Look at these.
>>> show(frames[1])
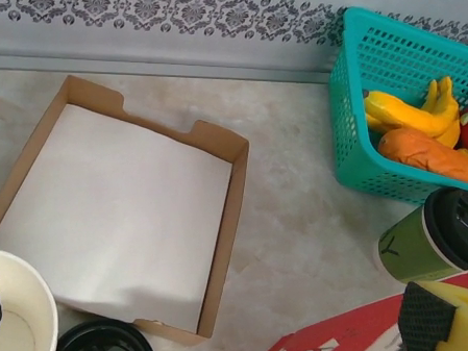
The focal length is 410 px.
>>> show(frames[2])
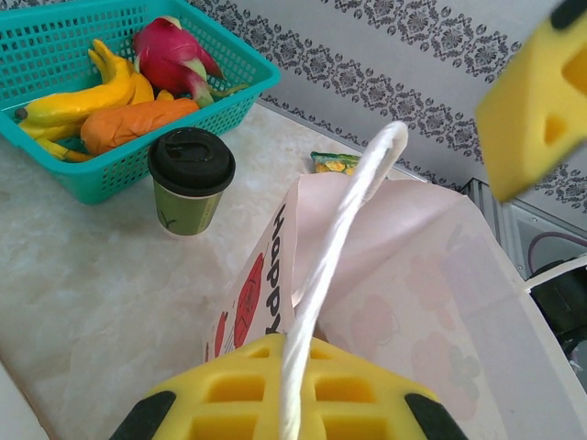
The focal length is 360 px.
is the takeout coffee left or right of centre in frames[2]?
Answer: Left
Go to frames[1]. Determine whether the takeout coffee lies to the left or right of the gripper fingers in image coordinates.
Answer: Right
